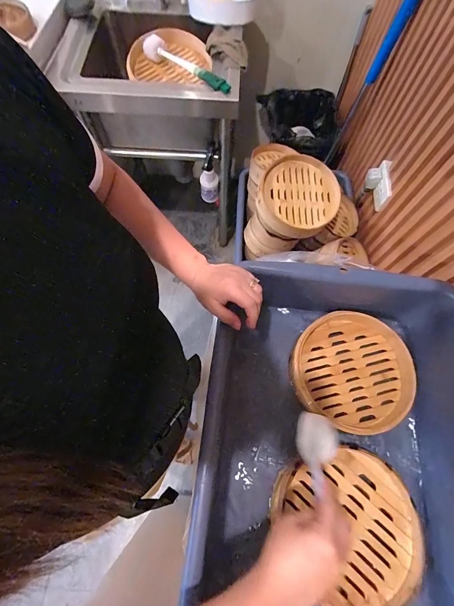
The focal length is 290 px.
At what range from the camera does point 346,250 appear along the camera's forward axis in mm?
784

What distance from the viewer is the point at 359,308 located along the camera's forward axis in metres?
0.518

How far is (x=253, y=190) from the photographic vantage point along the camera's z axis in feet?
2.807

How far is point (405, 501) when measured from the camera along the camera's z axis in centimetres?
42.4

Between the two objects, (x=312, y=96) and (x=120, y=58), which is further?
(x=312, y=96)

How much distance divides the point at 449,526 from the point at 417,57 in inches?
36.67

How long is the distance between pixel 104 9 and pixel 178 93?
34.7 centimetres

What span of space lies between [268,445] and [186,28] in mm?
1099

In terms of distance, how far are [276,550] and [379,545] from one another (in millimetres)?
242

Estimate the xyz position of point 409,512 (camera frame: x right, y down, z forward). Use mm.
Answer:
(268, 309, 421)

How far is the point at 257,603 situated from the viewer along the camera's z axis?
0.826ft

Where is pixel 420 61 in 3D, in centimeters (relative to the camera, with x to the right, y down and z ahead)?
(44.8, -55.7, 66.1)

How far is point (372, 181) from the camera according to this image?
2.563 feet

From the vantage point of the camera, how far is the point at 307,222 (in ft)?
2.386

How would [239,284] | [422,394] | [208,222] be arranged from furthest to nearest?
1. [208,222]
2. [422,394]
3. [239,284]

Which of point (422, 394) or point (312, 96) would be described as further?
point (312, 96)

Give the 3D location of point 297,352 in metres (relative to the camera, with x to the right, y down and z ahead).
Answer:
(0.124, 0.086, 0.501)

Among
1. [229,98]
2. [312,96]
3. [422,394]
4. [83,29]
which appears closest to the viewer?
[422,394]

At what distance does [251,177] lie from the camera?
0.848 meters

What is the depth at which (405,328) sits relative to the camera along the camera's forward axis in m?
0.501

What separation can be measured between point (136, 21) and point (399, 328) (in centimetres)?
106.1

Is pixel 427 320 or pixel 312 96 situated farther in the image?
pixel 312 96

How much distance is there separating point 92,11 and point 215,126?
0.476 meters
